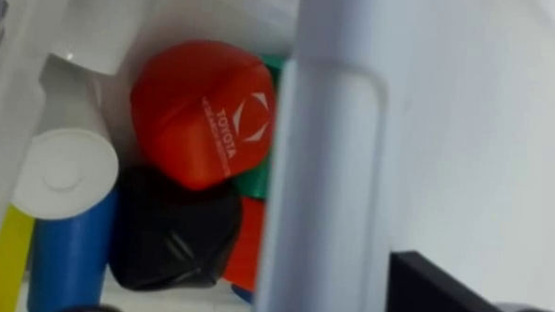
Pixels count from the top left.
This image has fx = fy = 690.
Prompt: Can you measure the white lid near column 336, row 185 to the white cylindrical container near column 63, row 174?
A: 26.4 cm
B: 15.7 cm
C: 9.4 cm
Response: B

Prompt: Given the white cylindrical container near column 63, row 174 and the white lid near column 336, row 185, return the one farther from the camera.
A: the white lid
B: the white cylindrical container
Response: B

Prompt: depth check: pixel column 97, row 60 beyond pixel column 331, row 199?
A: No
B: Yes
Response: B

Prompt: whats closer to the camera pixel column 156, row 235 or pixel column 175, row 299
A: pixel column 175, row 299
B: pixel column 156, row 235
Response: B

